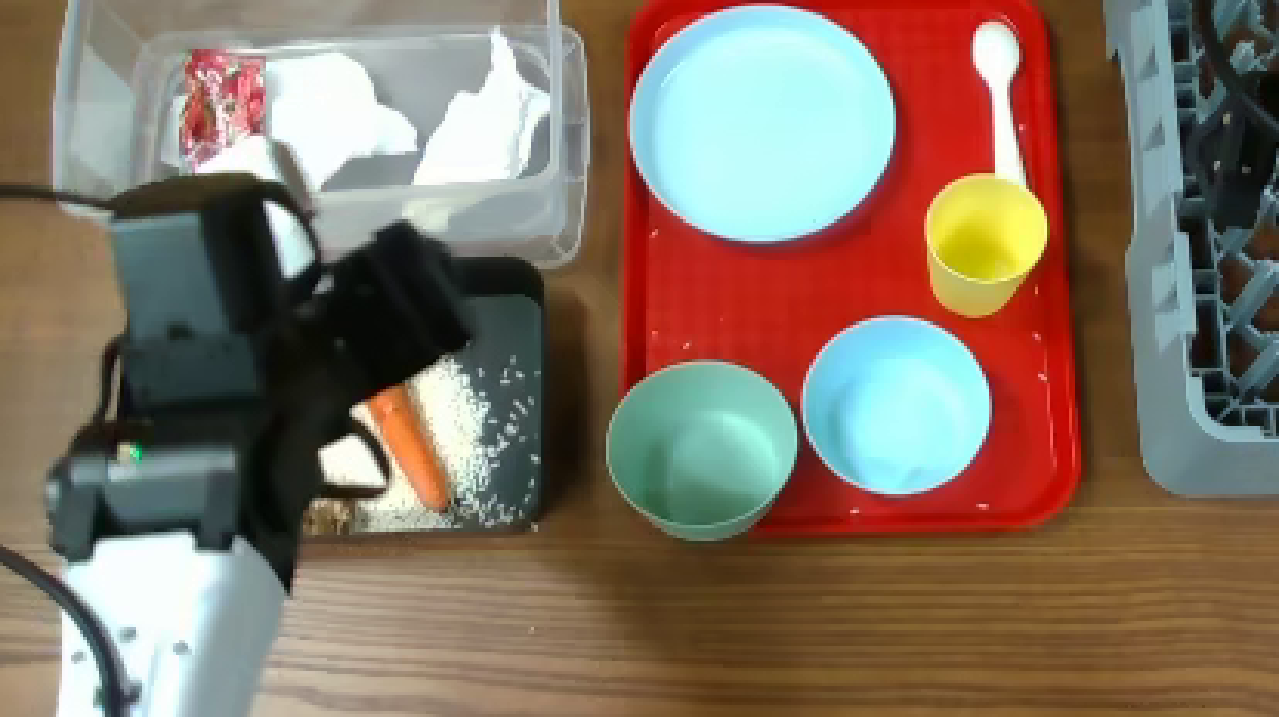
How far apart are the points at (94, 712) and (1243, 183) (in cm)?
49.9
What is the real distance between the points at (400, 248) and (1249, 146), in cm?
39.8
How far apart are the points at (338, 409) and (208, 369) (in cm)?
8.5
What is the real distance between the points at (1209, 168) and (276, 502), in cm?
43.9
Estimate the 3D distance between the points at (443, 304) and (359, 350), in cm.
5.0
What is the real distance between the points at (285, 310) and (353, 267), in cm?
8.3
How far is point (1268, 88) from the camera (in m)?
0.615
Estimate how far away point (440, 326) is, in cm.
68.8
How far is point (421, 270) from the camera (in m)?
0.677
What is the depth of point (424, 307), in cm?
68.5
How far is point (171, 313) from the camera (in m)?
0.538
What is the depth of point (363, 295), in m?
0.662
